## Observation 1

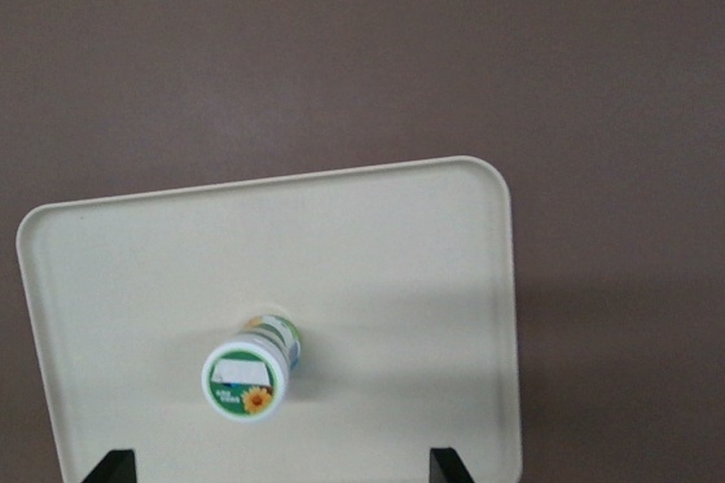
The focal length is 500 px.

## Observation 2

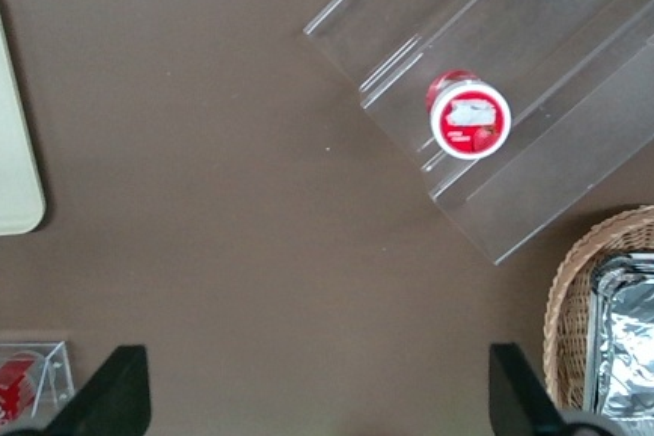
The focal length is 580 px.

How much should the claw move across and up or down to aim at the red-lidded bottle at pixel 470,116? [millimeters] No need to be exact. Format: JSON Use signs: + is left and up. {"left_mm": -86, "up_mm": 43}
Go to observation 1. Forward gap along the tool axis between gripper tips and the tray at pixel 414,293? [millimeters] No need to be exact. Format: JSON {"result_mm": 228}
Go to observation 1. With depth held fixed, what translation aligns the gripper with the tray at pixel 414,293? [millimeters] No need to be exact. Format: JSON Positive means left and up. {"left_mm": -83, "up_mm": 15}
